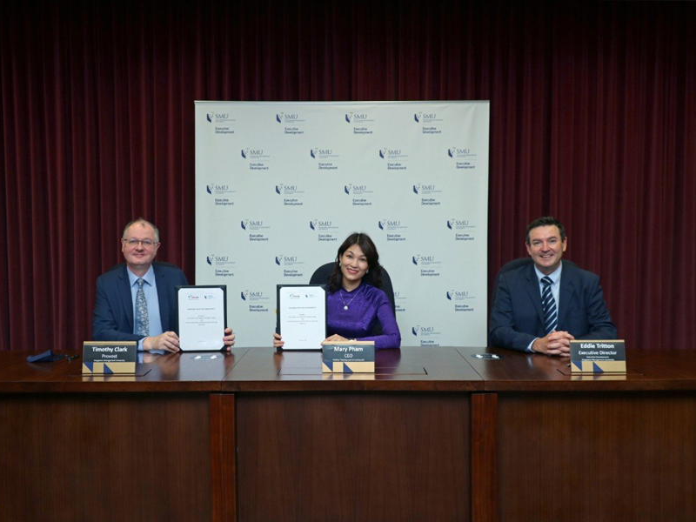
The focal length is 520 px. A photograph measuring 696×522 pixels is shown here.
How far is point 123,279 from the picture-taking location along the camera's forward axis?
8.63ft

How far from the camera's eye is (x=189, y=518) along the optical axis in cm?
179

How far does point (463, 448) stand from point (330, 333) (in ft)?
3.55

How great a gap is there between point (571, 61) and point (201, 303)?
3.40 m

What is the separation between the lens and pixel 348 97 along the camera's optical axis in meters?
4.04

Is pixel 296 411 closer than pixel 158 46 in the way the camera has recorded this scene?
Yes

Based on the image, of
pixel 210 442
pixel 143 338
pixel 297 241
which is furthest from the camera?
pixel 297 241

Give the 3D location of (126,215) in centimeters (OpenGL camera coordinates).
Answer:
(-173, 36, -405)

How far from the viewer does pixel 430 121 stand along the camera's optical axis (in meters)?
3.82

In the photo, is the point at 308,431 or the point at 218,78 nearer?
the point at 308,431

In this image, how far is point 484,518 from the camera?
1771mm

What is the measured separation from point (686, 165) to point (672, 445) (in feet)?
10.0

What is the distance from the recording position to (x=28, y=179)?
13.2ft

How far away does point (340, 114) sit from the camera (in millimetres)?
3822

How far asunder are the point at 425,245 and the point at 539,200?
101cm

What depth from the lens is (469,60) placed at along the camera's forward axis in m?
4.01

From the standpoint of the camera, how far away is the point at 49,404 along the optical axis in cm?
180

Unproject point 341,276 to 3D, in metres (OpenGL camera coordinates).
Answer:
(-0.04, -0.08, -2.78)

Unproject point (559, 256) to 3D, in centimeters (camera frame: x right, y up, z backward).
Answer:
(103, 2, -255)

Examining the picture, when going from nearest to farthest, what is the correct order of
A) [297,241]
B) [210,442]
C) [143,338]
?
[210,442]
[143,338]
[297,241]

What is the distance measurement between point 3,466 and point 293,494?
1.01 m

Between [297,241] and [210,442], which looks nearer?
[210,442]

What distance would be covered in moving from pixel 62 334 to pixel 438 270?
2.92 m
